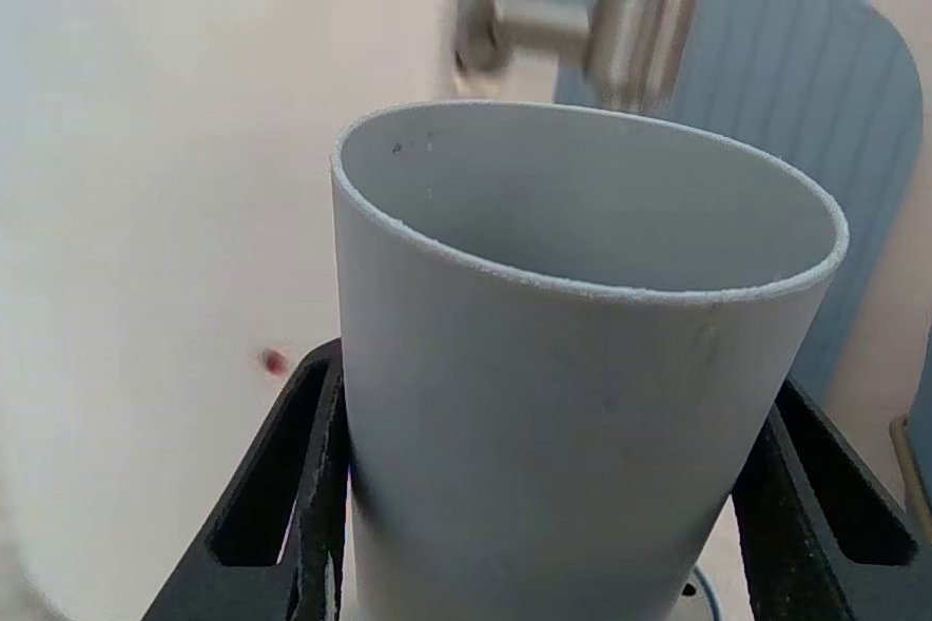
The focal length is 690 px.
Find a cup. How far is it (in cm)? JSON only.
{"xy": [562, 421], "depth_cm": 7.7}
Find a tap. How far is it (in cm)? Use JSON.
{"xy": [625, 41], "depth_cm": 18.6}
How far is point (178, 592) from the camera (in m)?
0.08
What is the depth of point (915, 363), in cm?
105.3
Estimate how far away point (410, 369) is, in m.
0.08
